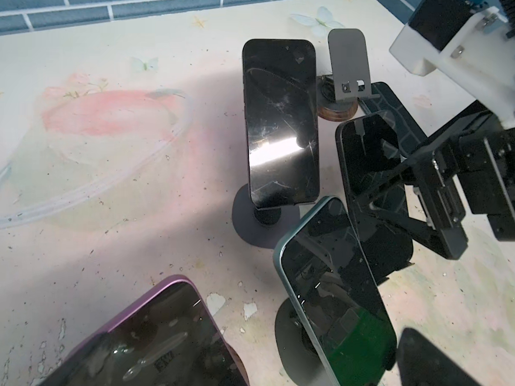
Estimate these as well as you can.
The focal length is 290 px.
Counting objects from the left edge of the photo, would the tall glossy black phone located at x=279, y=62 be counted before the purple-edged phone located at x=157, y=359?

no

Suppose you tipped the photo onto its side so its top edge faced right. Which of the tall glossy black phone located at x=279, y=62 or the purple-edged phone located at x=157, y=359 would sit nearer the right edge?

the tall glossy black phone

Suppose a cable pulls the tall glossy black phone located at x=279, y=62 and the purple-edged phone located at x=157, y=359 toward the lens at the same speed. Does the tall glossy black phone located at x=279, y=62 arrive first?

no

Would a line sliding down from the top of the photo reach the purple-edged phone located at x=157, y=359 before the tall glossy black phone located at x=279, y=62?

no

